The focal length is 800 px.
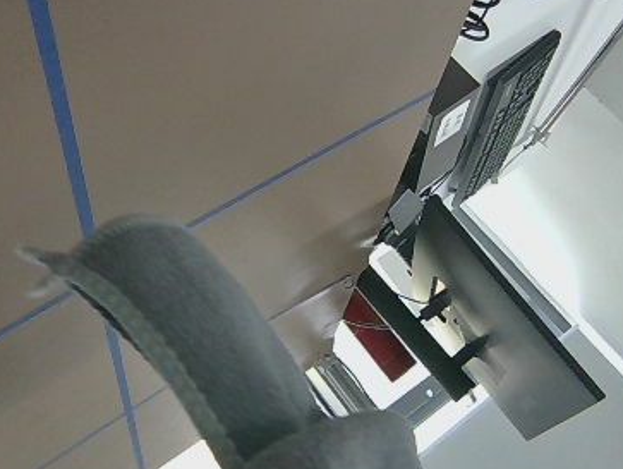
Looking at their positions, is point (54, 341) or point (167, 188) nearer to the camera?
point (167, 188)

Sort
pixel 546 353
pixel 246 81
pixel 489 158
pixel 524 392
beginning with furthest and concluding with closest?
1. pixel 489 158
2. pixel 524 392
3. pixel 546 353
4. pixel 246 81

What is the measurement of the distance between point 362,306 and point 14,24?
1.023 metres

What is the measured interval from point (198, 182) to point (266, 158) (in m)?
0.074

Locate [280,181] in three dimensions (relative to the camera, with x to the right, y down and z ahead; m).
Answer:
(-0.030, -0.052, 0.773)

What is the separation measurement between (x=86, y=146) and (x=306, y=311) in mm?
718

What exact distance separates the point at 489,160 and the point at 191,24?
1.089 m

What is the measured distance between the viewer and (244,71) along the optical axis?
22.69 inches

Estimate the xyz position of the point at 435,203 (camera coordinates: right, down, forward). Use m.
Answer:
(0.162, -0.041, 1.054)

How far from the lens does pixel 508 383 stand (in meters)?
1.198

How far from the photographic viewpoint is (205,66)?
1.767 feet

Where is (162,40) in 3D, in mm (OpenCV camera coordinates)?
(-93, -120, 487)

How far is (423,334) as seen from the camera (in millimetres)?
1250

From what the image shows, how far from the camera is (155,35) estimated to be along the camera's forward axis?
0.481m

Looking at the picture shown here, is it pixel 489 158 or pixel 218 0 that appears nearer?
pixel 218 0

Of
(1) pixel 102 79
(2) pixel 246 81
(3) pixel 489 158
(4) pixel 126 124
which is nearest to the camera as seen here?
(1) pixel 102 79

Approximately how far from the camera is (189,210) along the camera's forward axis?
69.8cm

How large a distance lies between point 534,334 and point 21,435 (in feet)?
2.004

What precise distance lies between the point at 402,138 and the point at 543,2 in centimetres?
38.6

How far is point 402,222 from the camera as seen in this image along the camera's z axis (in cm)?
131.7

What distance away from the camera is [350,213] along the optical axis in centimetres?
98.4

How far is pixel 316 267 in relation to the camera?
1070 millimetres

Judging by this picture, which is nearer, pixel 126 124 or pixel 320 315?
pixel 126 124
